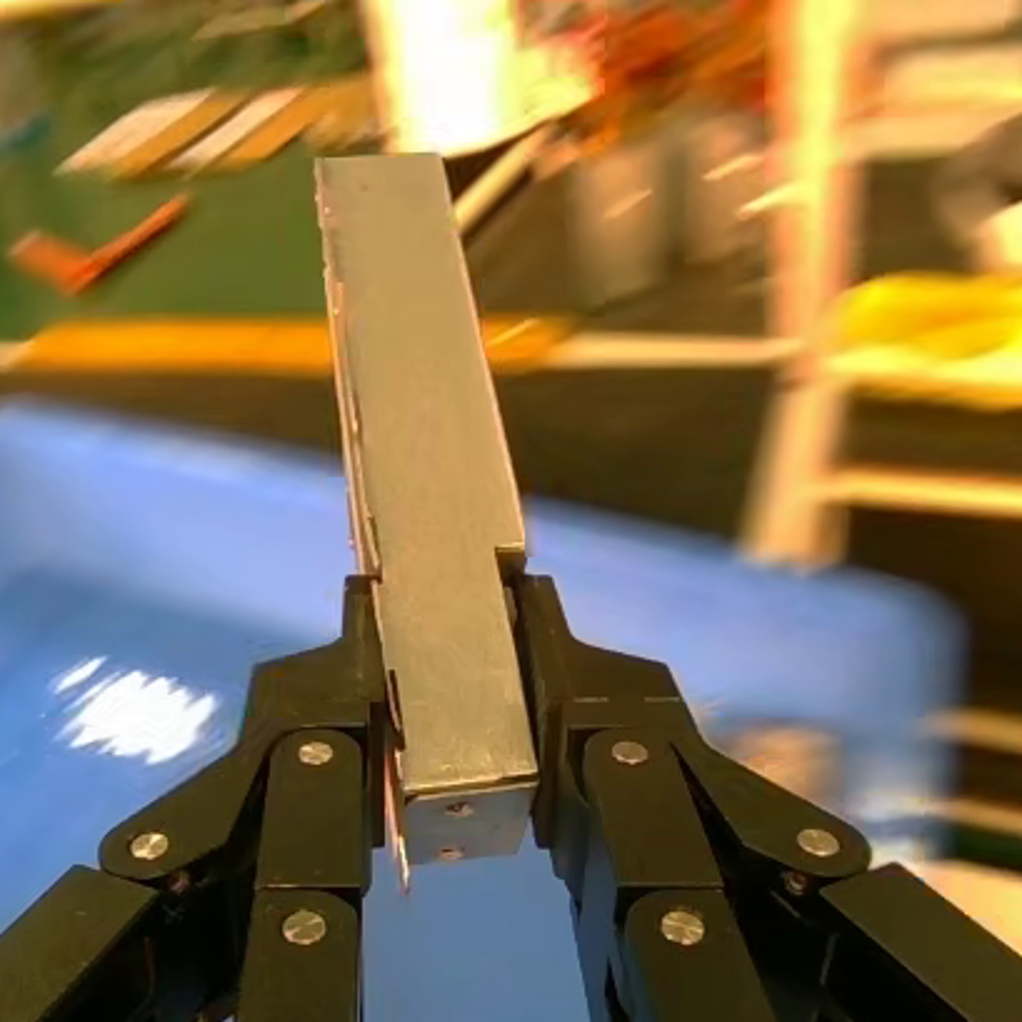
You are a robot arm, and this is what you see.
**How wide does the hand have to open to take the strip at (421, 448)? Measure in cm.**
2.5 cm.

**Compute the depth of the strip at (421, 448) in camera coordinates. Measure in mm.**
172 mm.

